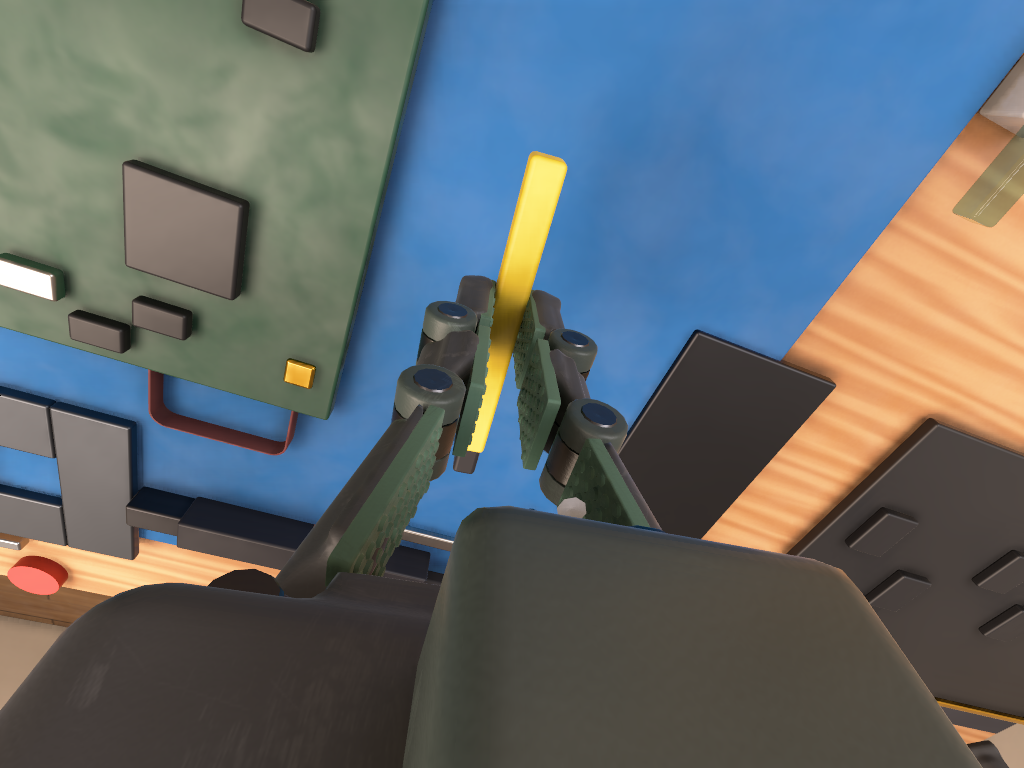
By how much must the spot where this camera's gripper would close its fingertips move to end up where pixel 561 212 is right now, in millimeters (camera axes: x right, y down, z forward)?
(27, -68, 70)

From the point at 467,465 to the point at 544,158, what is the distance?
0.13m

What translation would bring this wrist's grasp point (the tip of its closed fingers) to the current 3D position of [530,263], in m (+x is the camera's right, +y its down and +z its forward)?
(0.009, -0.024, -0.006)

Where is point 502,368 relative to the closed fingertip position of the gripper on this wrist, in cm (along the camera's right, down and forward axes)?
(-0.1, 1.1, 1.6)

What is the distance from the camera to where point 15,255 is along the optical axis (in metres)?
0.23

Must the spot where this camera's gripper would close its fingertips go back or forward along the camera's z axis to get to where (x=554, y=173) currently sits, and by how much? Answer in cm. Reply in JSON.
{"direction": "back", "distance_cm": 2.1}

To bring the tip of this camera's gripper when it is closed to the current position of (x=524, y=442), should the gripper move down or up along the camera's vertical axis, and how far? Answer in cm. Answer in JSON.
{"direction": "down", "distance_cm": 3.3}

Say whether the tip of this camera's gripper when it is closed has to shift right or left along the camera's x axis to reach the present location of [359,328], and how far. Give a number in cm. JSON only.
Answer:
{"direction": "left", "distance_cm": 8.3}

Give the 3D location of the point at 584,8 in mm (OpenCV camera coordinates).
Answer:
(30, -153, 198)

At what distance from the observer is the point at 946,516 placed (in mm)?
355

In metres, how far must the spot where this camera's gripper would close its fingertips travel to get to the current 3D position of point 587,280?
0.11

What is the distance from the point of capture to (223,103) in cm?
20.3

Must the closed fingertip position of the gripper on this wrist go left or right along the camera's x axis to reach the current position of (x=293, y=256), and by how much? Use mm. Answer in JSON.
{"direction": "left", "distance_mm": 104}

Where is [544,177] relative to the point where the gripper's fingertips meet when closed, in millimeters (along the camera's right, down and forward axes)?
(13, -47, -20)

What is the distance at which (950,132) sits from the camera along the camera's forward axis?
0.22 metres

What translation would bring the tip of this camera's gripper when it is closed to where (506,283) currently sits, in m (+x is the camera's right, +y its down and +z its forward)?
(0.001, -0.018, -0.002)

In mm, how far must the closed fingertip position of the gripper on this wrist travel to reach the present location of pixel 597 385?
137

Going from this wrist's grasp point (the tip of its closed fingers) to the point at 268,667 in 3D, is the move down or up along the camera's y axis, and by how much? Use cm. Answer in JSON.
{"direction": "down", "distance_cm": 4.0}
